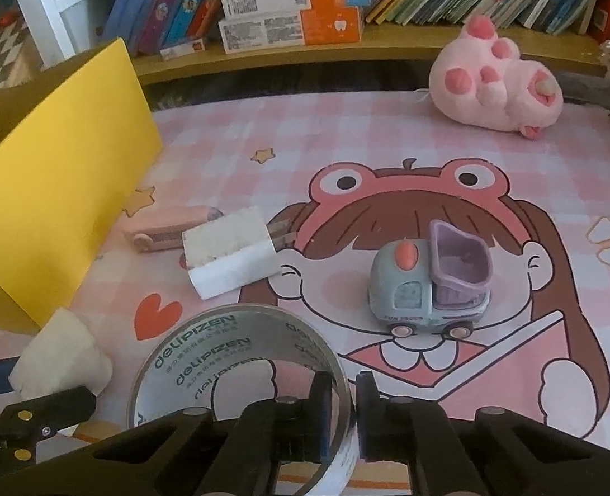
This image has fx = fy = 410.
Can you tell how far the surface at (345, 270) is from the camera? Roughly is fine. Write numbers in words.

nine inches

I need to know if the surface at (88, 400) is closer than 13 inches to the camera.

yes

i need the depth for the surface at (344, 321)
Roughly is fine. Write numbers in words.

eight inches

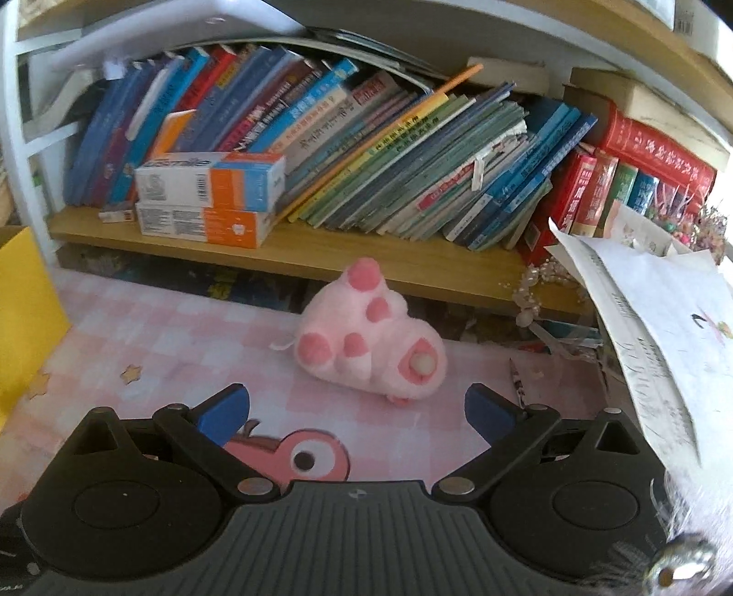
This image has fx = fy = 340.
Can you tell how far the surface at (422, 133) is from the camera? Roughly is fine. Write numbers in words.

eleven inches

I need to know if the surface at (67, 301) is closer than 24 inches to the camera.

yes

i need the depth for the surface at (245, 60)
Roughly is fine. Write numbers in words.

ten inches

